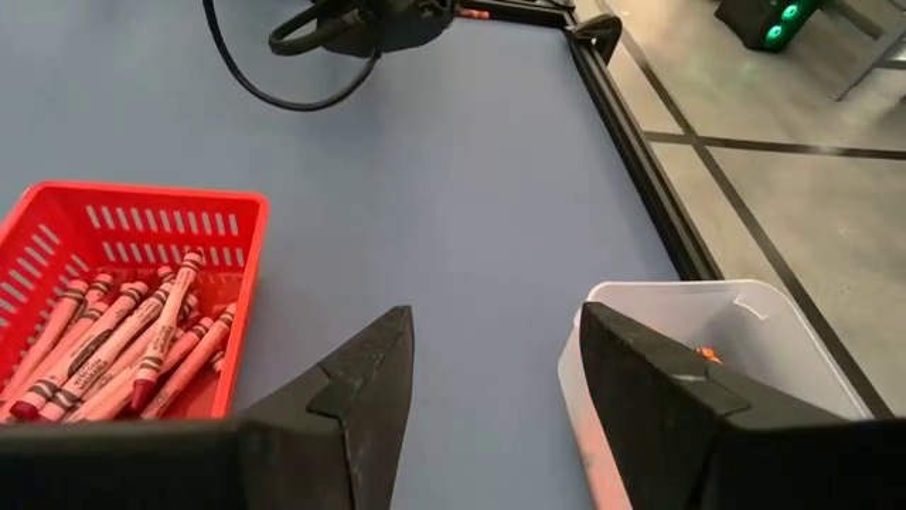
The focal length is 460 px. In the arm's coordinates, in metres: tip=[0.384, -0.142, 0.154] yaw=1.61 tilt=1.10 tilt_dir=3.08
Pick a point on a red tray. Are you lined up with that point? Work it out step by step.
Red tray: pixel (82, 227)
Spot straight below the gripper: (414, 503)
Error right in the picture ≈ -0.192 m
Error up in the picture ≈ 0.117 m
Picture right, in the arm's axes = (cos(yaw), sin(yaw)) = (cos(1.61), sin(1.61)) = (-0.039, 0.999)
Picture up, in the arm's axes = (-sin(yaw), cos(yaw)) = (-0.999, -0.039)
Move = error right × picture right + error up × picture up = -0.192 × (-0.039, 0.999) + 0.117 × (-0.999, -0.039) = (-0.109, -0.196) m
Target = tip + move = (0.384, -0.142) + (-0.109, -0.196) = (0.275, -0.338) m
Length of the move = √((-0.109)² + (-0.196)²) = 0.224 m
Lined up (within 0.02 m)? 0.224 ≥ 0.02, so no
